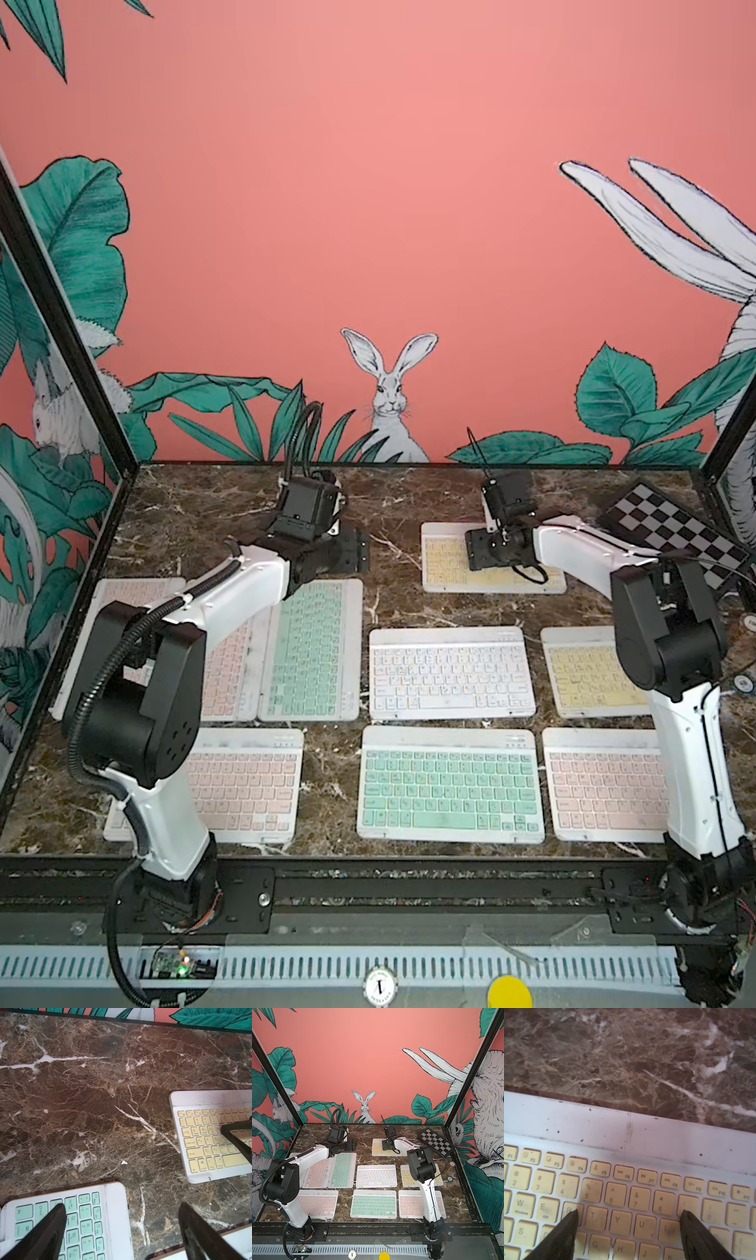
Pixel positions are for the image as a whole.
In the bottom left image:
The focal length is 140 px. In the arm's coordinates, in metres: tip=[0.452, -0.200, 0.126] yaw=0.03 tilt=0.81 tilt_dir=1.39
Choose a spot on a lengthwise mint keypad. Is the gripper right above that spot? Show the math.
Lengthwise mint keypad: at (88, 1217)
Where the gripper would land: (105, 1195)
Error right in the picture ≈ -0.020 m
Error up in the picture ≈ -0.024 m
Picture right, in the arm's axes = (cos(yaw), sin(yaw)) = (cos(0.03), sin(0.03)) = (1.000, 0.030)
Picture up, in the arm's axes = (-sin(yaw), cos(yaw)) = (-0.030, 1.000)
Move = error right · picture right + error up · picture up = -0.020 · (1.000, 0.030) + (-0.024) · (-0.030, 1.000) = (-0.019, -0.025) m
New position = tip + move = (0.452, -0.200) + (-0.019, -0.025) = (0.433, -0.225) m
Distance to move = √((-0.019)² + (-0.025)²) = 0.031 m
Lined up (within 0.02 m)? 0.031 ≥ 0.02, so no
